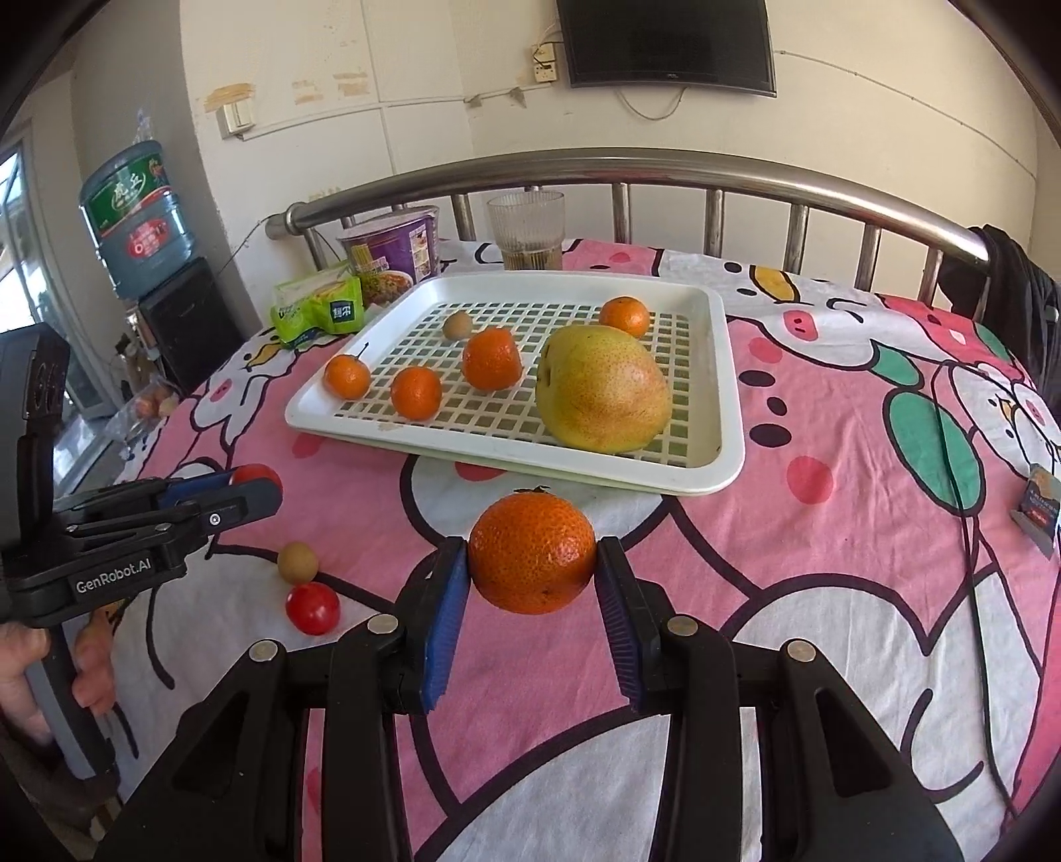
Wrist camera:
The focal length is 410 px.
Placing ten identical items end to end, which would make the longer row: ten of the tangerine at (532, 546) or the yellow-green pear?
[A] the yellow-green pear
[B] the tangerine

A

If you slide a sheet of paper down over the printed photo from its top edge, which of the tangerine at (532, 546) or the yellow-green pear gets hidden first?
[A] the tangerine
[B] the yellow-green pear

B

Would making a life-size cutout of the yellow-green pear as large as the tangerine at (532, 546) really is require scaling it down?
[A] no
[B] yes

B

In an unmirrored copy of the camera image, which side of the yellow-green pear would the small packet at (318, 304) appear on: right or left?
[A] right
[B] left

B

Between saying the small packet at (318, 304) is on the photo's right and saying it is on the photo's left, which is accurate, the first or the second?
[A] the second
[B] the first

A

